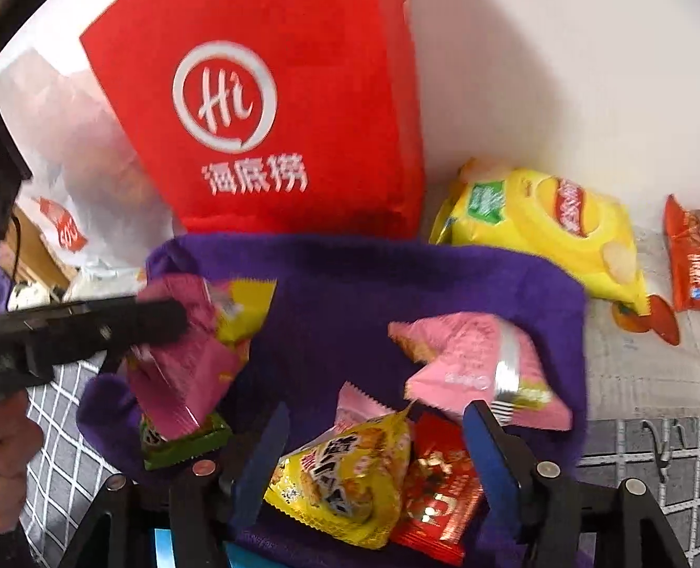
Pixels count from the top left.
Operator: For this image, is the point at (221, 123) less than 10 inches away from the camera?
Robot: yes
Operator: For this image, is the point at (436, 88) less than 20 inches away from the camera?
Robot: yes
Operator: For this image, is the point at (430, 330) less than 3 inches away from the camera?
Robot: no
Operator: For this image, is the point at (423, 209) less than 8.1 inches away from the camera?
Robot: no
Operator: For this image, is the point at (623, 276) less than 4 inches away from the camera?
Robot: no
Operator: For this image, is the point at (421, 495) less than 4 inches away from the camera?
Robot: no
